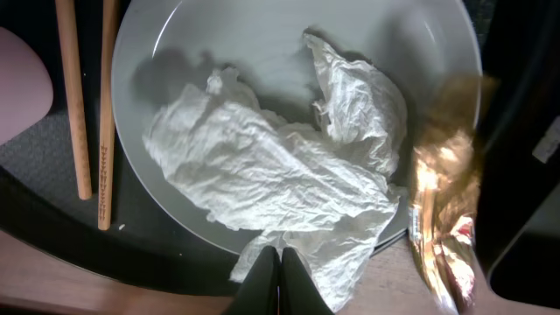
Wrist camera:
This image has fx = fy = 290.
Input: State whether the gold wrapper at (442, 228) appears left or right of the gripper.
Output: Right.
Input: Is the gripper going to be short of the gold wrapper at (442, 228) even after moving 4.8 cm in the direction it points? Yes or no?
Output: Yes.
